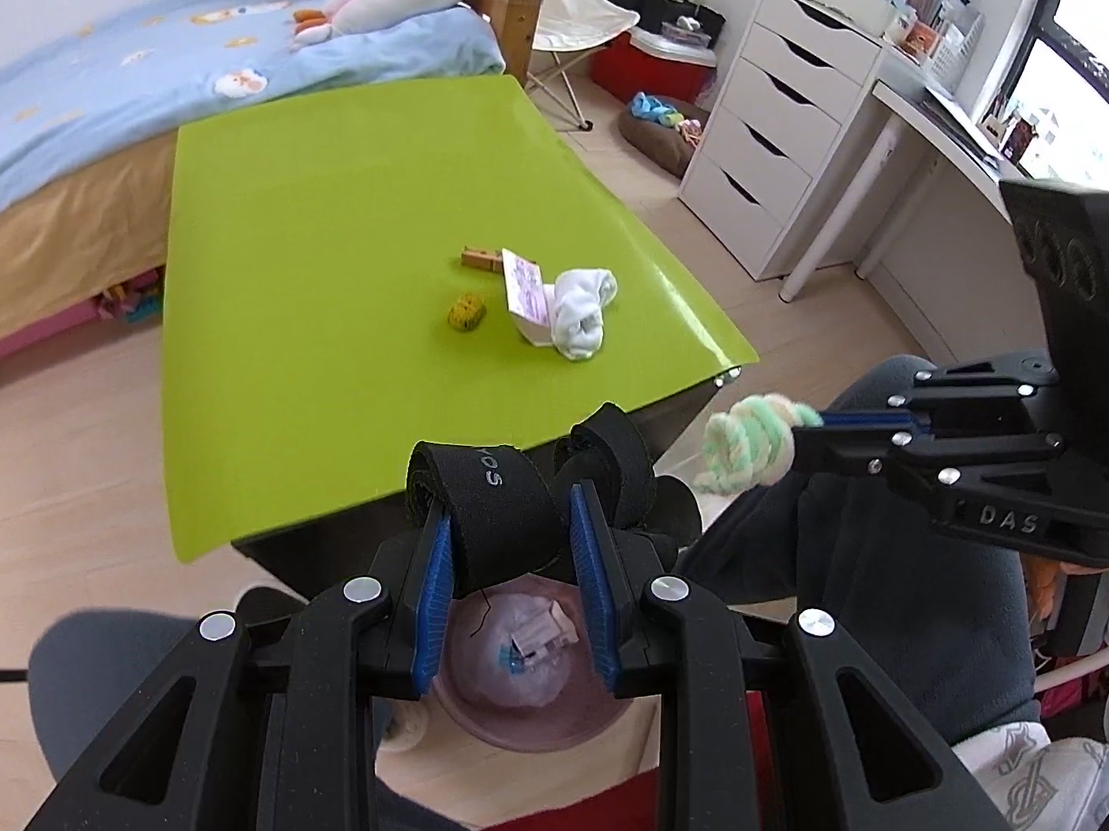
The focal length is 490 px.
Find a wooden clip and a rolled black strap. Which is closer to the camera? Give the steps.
Wooden clip: at (484, 258), depth ≈ 38.4 cm
Rolled black strap: at (503, 500), depth ≈ 11.0 cm
Compare the depths: 11.0 < 38.4
Answer: rolled black strap
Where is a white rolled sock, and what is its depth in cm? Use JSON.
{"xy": [582, 309], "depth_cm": 33.2}
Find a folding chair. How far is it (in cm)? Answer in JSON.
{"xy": [567, 17], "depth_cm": 122.5}
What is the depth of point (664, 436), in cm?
43.8
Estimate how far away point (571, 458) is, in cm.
14.3
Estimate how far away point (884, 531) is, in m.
0.214
